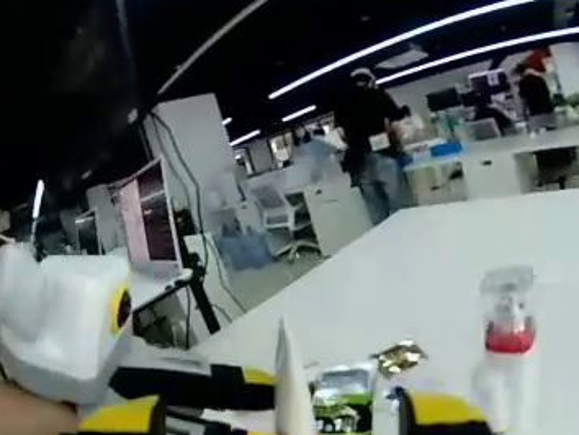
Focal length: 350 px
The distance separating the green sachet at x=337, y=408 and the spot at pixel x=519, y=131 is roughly 4121 mm.
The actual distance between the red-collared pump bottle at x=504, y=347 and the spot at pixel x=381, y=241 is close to 751 mm.
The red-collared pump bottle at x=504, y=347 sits 187 mm from the camera.
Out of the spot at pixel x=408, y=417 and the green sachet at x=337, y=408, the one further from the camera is the green sachet at x=337, y=408.
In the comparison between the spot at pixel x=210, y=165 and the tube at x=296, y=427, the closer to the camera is the tube at x=296, y=427.
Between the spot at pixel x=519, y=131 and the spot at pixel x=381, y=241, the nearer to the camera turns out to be the spot at pixel x=381, y=241.
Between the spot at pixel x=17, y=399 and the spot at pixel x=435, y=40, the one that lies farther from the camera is the spot at pixel x=435, y=40.
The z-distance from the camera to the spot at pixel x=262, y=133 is 5482 mm.
